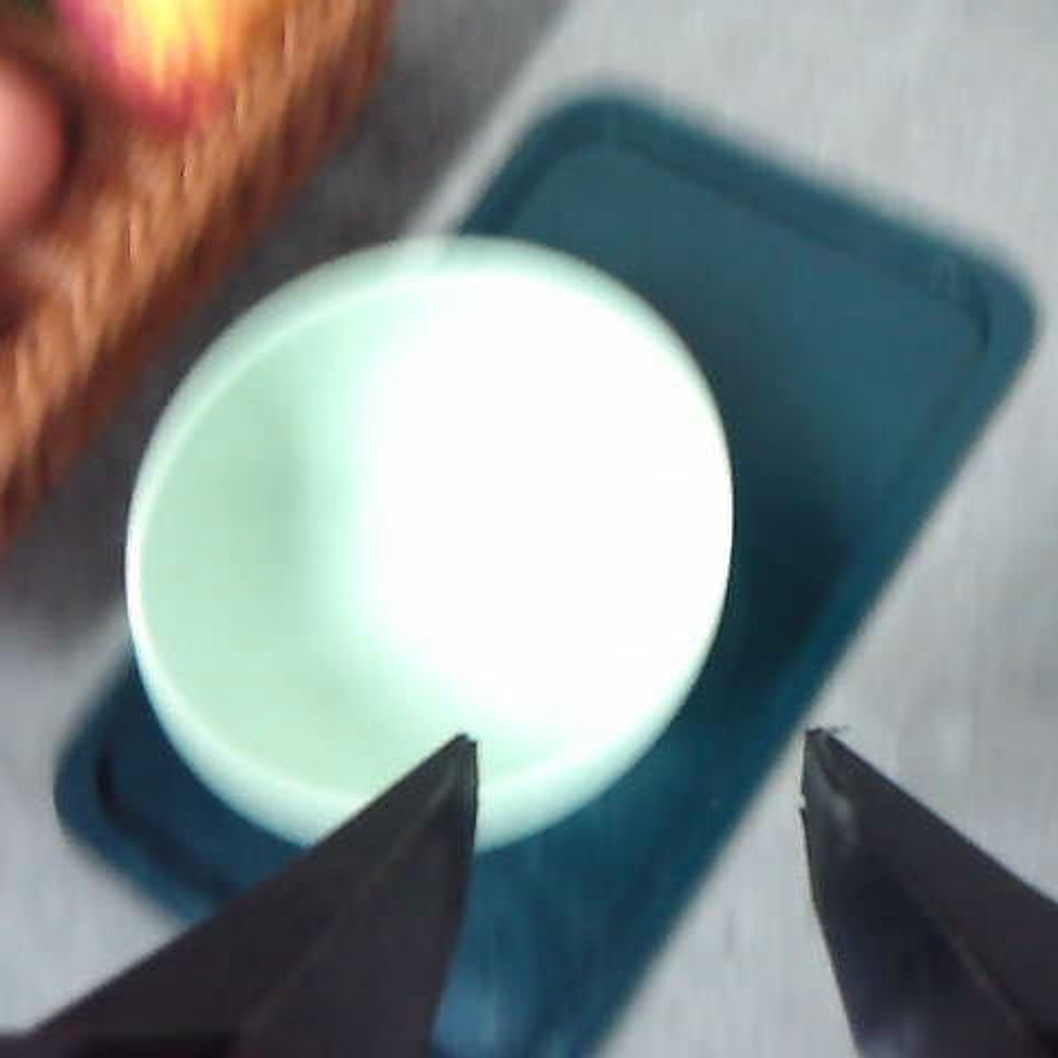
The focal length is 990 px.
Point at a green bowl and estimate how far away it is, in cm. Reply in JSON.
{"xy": [433, 494], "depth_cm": 26.6}
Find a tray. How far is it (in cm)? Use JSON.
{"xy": [854, 340], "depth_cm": 27.6}
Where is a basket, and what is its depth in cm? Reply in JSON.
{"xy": [159, 210], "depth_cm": 24.4}
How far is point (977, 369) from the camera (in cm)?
26.7
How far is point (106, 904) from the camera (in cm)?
26.4
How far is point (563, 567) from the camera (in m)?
0.26
